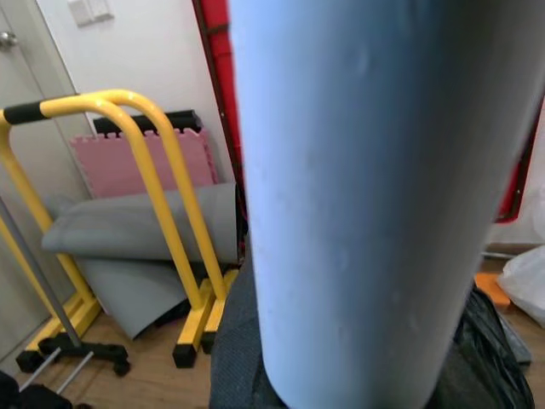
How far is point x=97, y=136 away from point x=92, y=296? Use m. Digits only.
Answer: 0.555
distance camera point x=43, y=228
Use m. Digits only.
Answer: 1.041
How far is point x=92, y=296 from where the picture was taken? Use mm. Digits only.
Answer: 1188
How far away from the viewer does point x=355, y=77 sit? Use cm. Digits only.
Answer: 4.0
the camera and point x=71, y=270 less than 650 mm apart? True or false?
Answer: false
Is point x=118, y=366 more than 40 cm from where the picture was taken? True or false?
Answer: true
